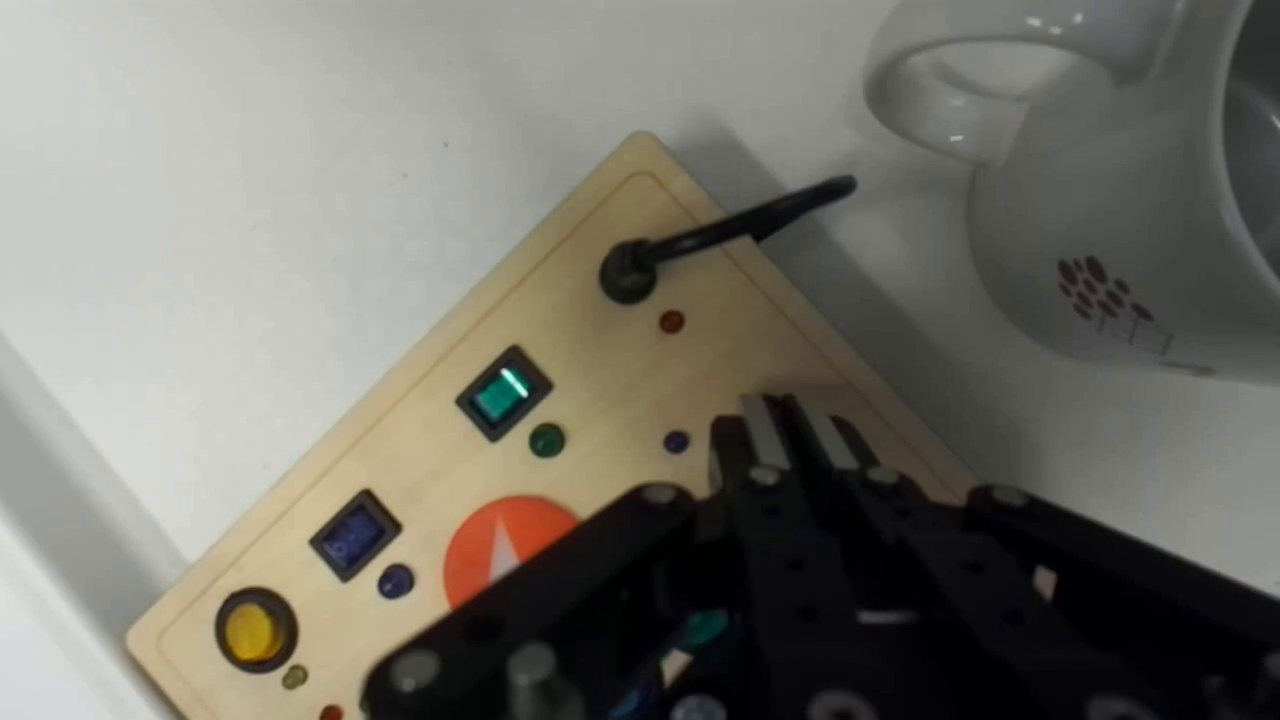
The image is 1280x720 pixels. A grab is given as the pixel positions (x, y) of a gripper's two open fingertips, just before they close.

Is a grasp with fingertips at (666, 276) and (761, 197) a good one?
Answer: No

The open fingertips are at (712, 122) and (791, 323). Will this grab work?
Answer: Yes

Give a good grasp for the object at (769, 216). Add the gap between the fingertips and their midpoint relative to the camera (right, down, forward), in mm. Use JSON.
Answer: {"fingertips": [[699, 175], [732, 296]], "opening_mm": 29, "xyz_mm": [17, -30, 171]}

